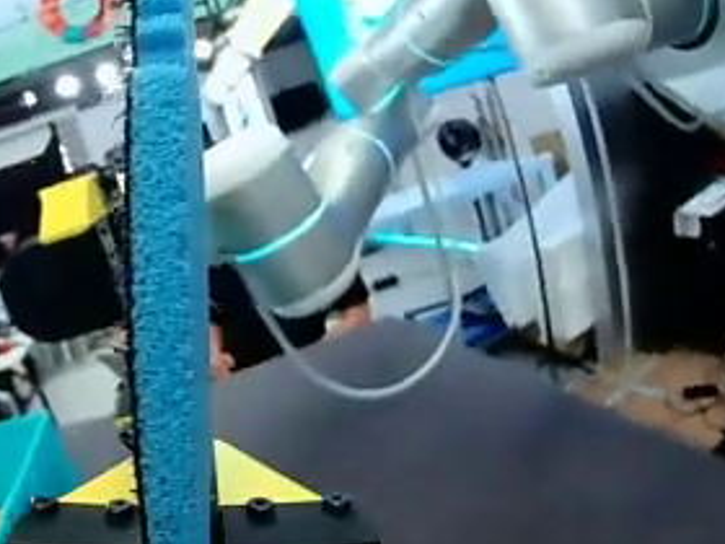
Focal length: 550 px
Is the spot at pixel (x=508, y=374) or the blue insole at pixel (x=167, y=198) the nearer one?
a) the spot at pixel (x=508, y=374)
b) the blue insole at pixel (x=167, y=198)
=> b
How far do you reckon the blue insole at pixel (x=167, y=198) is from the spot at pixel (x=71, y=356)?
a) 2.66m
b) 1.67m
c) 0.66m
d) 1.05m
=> a
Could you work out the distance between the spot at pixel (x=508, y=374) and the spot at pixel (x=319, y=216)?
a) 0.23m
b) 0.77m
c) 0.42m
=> c
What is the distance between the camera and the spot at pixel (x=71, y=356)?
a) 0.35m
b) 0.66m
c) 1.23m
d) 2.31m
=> d
